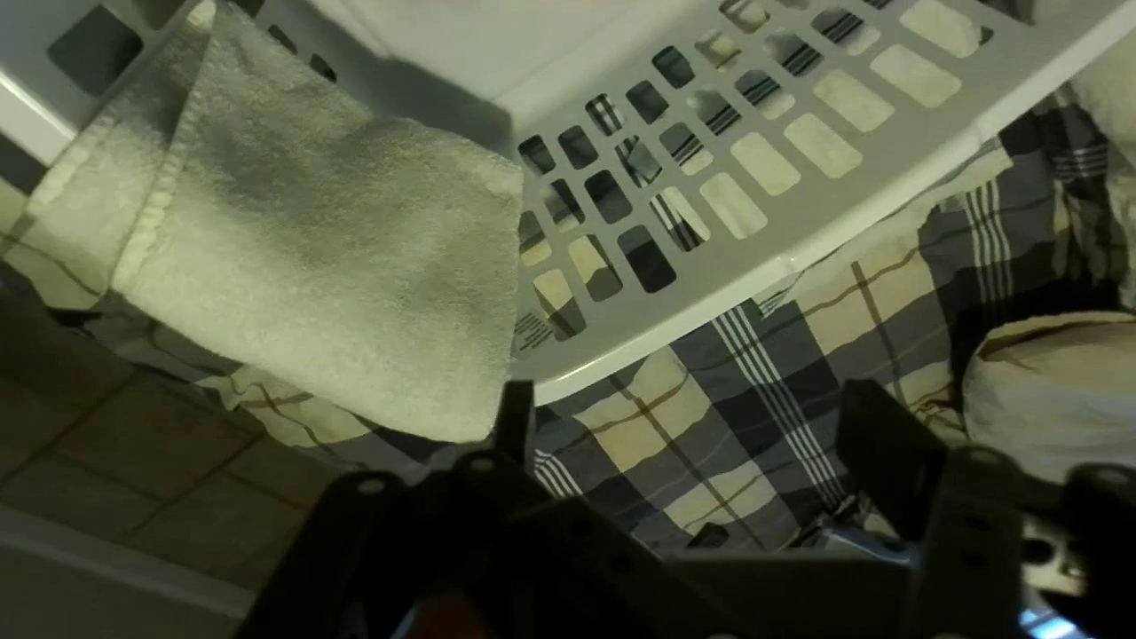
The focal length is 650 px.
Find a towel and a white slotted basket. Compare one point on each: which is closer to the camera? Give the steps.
Towel: at (294, 220), depth ≈ 30.1 cm
White slotted basket: at (522, 74), depth ≈ 51.0 cm
Depths: 30.1 < 51.0
Closer to the camera: towel
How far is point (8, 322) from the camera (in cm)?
118.5
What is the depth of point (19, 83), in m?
0.231
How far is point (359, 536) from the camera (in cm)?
9.8
